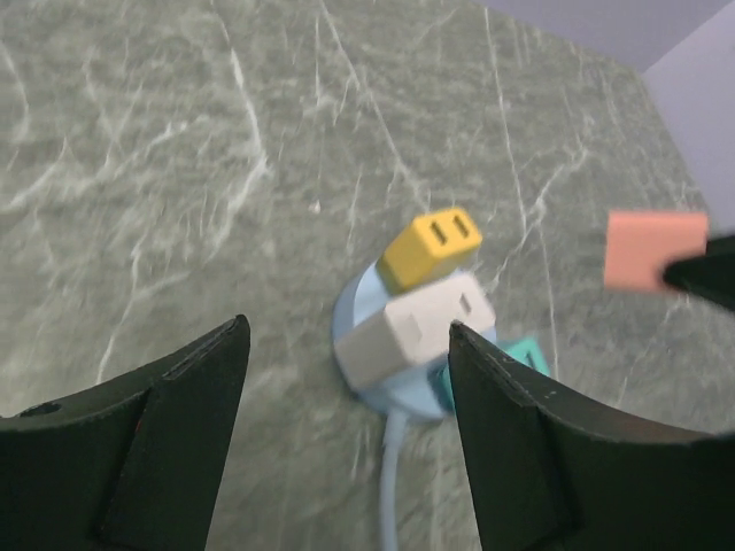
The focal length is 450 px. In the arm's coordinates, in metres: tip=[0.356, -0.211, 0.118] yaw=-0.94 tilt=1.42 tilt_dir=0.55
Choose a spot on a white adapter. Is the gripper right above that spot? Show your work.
White adapter: pixel (404, 338)
Where the gripper would land: (257, 398)
Gap right in the image ≈ 0.033 m
Gap up in the image ≈ 0.010 m
Image right, in the arm's axes = (cos(yaw), sin(yaw)) = (cos(-0.94), sin(-0.94)) = (0.590, -0.808)
Image up, in the arm's axes = (-sin(yaw), cos(yaw)) = (0.808, 0.590)
Move = gap right * image right + gap up * image up = 0.033 * (0.590, -0.808) + 0.010 * (0.808, 0.590) = (0.028, -0.021) m
Goal = tip + move = (0.356, -0.211) + (0.028, -0.021) = (0.384, -0.232) m
Distance to move = sqrt(0.028^2 + (-0.021)^2) = 0.035 m
Lined up (within 0.02 m)? 0.035 >= 0.02, so no
